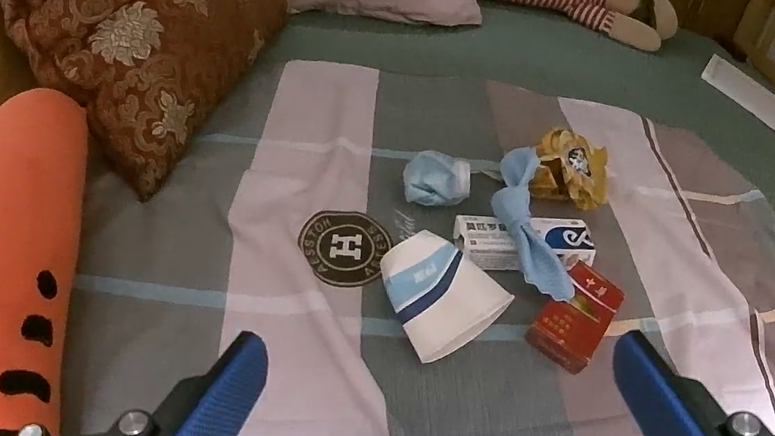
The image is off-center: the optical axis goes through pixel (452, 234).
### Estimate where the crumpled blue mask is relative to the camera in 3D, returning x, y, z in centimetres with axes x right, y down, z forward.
(-0.2, -3.4, 38.9)

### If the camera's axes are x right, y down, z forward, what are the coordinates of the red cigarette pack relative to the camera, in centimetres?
(11.4, 8.9, 32.8)

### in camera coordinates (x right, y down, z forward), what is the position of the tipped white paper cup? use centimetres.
(0.1, 6.1, 30.4)

